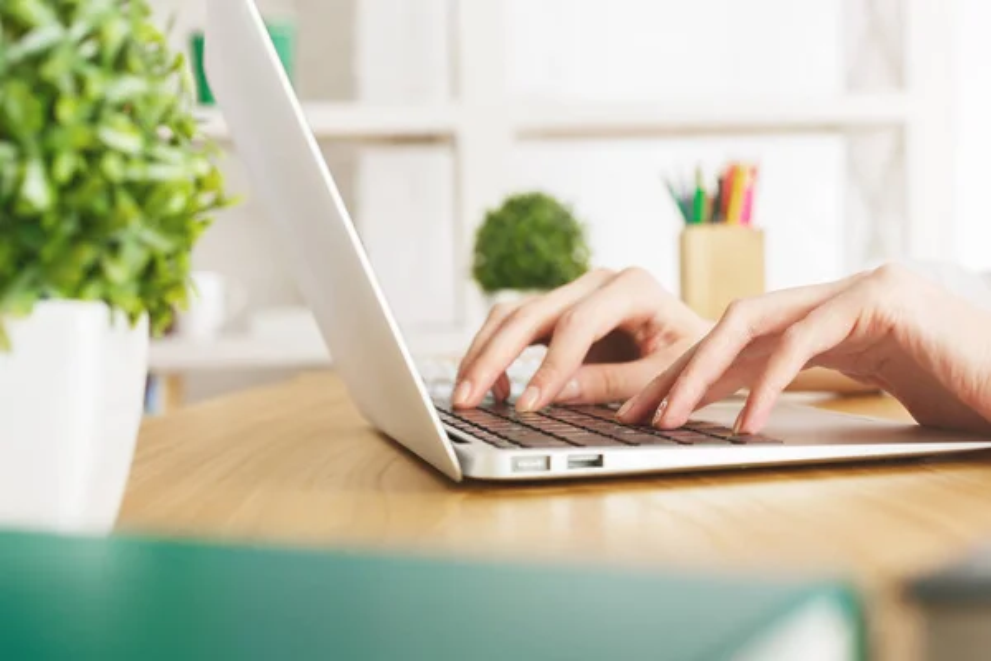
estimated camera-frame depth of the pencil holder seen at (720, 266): 1.33 metres
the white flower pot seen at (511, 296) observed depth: 1.57 metres
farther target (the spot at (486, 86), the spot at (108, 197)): The spot at (486, 86)
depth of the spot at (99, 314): 0.72 metres
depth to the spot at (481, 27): 1.74 metres
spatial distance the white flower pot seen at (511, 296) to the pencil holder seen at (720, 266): 0.29 metres
